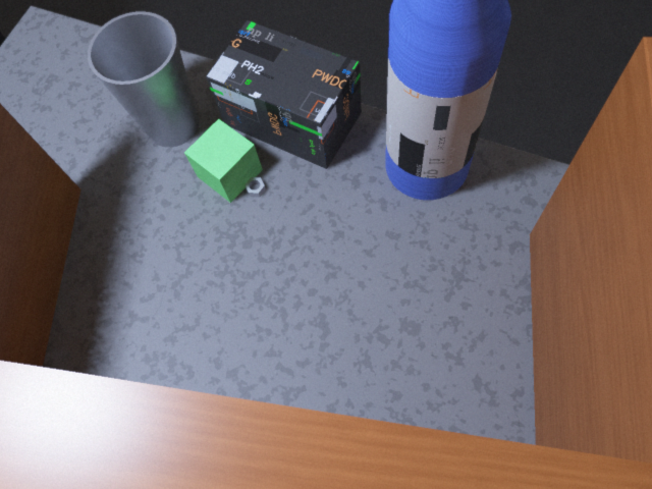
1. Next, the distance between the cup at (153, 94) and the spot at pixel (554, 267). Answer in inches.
around 13.6 inches
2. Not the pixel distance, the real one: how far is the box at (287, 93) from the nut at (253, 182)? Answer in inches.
around 3.7 inches
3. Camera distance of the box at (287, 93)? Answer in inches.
around 20.2 inches
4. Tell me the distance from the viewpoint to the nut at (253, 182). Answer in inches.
around 22.1 inches
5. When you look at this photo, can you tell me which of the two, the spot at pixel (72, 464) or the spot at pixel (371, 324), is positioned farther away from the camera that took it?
the spot at pixel (371, 324)
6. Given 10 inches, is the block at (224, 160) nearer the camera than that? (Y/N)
N
